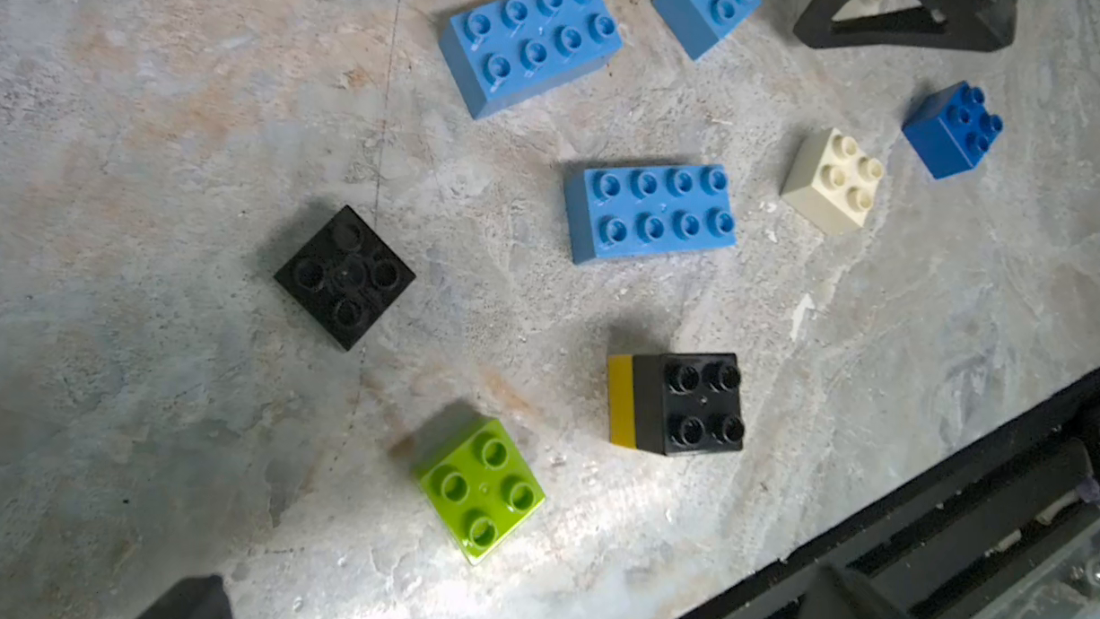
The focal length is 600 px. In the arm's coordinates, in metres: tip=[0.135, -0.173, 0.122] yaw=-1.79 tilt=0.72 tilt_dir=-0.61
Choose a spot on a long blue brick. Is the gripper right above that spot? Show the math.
Long blue brick: at (531, 40)
Where the gripper would land: (406, 480)
Offset right in the image ~ 0.038 m
Offset up in the image ~ 0.147 m
Image right, in the arm's axes = (cos(yaw), sin(yaw)) = (cos(-1.79), sin(-1.79)) = (-0.217, -0.976)
Image up, in the arm's axes = (-sin(yaw), cos(yaw)) = (0.976, -0.217)
Move = offset right * image right + offset up * image up = 0.038 * (-0.217, -0.976) + 0.147 * (0.976, -0.217) = (0.135, -0.069) m
Goal = tip + move = (0.135, -0.173) + (0.135, -0.069) = (0.270, -0.242) m
Distance to move = sqrt(0.135**2 + (-0.069)**2) = 0.152 m
Lined up (within 0.02 m)? 0.152 >= 0.02, so no
